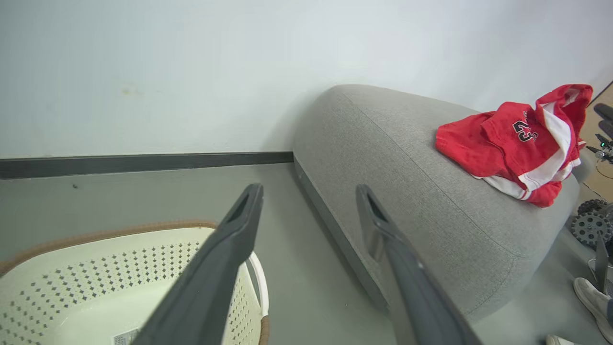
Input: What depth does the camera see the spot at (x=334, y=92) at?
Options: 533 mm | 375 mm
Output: 533 mm
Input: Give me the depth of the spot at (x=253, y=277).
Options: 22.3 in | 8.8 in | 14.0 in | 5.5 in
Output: 14.0 in
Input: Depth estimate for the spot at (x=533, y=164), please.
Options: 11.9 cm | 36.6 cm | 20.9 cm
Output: 36.6 cm
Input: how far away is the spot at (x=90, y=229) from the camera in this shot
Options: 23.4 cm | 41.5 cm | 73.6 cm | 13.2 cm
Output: 41.5 cm
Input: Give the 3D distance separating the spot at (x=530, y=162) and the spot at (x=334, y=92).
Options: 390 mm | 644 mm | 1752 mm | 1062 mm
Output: 390 mm
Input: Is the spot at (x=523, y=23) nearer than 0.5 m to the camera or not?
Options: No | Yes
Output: No
